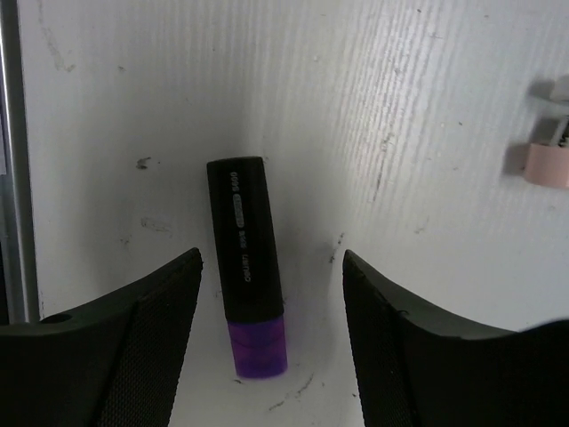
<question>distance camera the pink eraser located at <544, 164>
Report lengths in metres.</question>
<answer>0.134 metres</answer>
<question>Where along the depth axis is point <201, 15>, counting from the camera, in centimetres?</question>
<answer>13.6 centimetres</answer>
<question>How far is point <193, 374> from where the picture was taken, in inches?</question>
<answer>7.3 inches</answer>
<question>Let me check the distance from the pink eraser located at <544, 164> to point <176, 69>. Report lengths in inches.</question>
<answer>6.0 inches</answer>
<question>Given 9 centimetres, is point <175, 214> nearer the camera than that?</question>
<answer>No</answer>
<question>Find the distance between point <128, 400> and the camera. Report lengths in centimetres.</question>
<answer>8.3 centimetres</answer>
